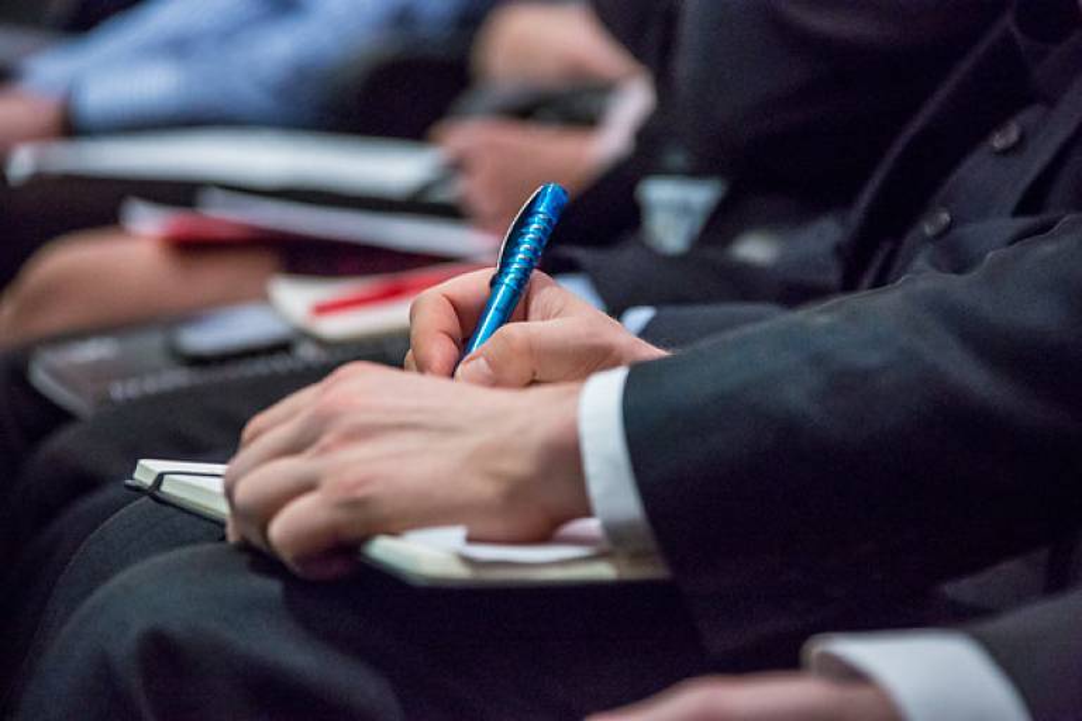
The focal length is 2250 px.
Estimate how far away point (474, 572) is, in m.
0.741
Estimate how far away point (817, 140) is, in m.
1.226
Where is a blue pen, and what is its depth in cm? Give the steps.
Pixel: (519, 261)
Opposite edges: (465, 356), (555, 185)
Span in the image = sqrt((555 - 465)**2 + (356 - 185)**2) = 193 px
Real span ~ 7.5 cm
Depth = focal length * real span / span in the image = 2250 * 7.5 / 193 = 87.4 cm
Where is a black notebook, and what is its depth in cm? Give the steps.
Pixel: (189, 358)
Opposite edges: (28, 372), (403, 335)
Span in the image = sqrt((403 - 28)**2 + (372 - 335)**2) = 377 px
Real span ~ 20.7 cm
Depth = focal length * real span / span in the image = 2250 * 20.7 / 377 = 123.5 cm
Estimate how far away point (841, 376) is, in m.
0.769
